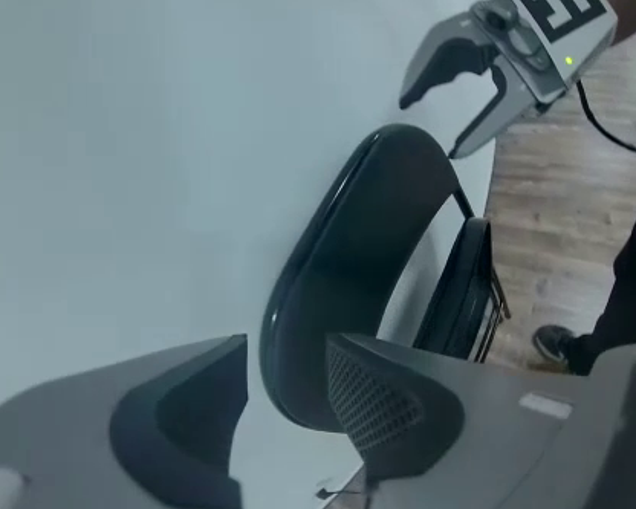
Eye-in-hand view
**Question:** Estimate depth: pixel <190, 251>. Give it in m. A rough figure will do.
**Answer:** About 0.19 meters from the camera.

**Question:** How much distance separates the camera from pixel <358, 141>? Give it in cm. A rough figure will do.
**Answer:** The camera is 29 centimeters from pixel <358, 141>.

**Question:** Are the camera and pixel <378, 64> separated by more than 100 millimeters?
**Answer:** yes

